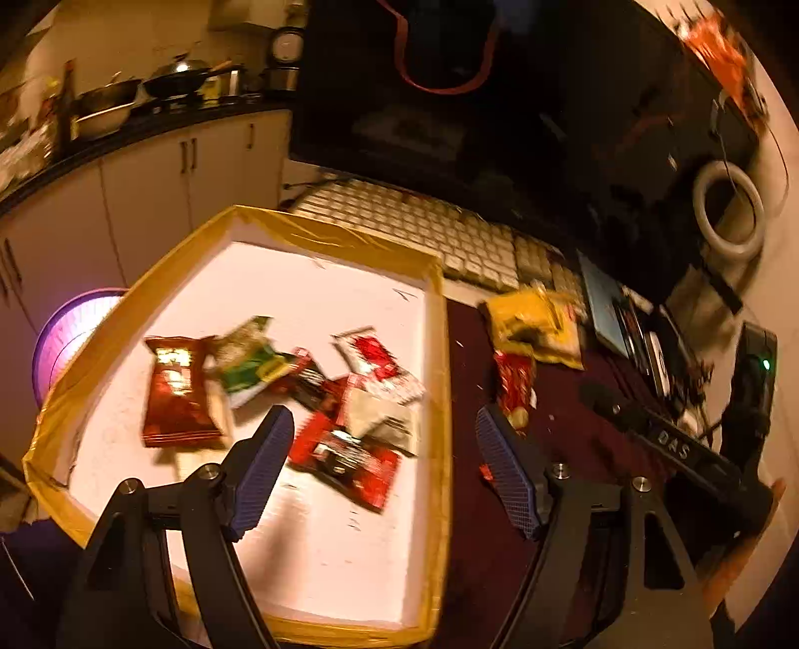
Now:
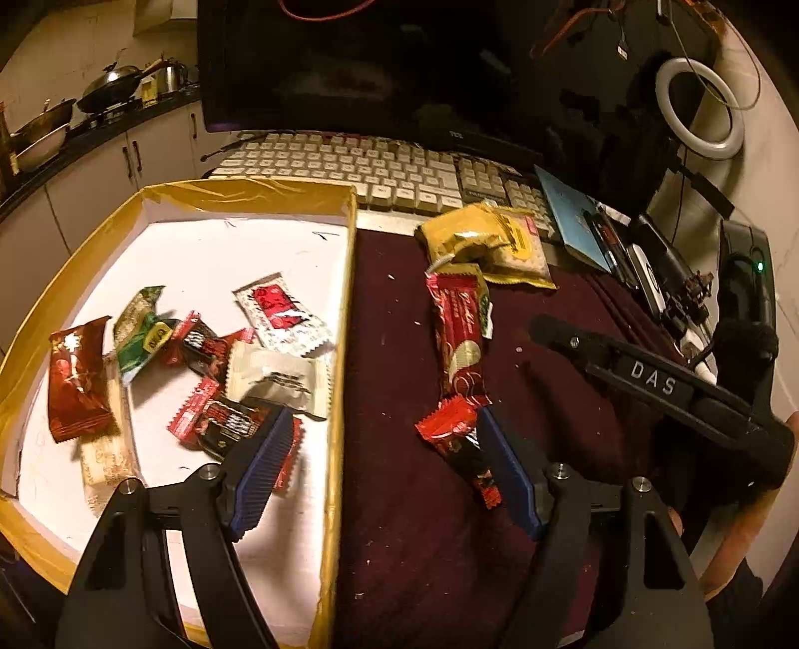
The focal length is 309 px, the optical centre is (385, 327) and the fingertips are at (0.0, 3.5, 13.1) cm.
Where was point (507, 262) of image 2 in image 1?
[550, 343]
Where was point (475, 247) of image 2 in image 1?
[529, 329]
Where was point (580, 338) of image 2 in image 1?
[621, 406]
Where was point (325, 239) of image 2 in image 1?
[405, 298]
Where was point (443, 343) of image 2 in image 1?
[503, 408]
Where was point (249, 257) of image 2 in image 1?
[341, 304]
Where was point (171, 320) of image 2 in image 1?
[286, 354]
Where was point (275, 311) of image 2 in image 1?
[376, 362]
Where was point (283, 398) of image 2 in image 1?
[389, 437]
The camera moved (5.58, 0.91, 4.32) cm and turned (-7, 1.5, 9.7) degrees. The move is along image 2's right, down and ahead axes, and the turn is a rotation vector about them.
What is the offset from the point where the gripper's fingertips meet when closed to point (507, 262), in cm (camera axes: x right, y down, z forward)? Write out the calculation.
In image 1: (550, 343)
Lens distortion: too large to triangulate
Depth by eye ≈ 24.8 cm
Right of the camera ≈ 10.6 cm
Down from the camera ≈ -5.7 cm
Offset = (right, down, depth) - fingertips = (10.6, -5.7, 24.8) - (0.0, 3.5, 13.1) = (10.6, -9.2, 11.7) cm
Would the fingertips close on that exact spot? no
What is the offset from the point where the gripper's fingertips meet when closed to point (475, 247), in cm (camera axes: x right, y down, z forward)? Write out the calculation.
In image 1: (529, 329)
Lens distortion: too large to triangulate
Depth by eye ≈ 23.1 cm
Right of the camera ≈ 7.1 cm
Down from the camera ≈ -6.3 cm
Offset = (right, down, depth) - fingertips = (7.1, -6.3, 23.1) - (0.0, 3.5, 13.1) = (7.1, -9.8, 10.0) cm
Would the fingertips close on that exact spot? no
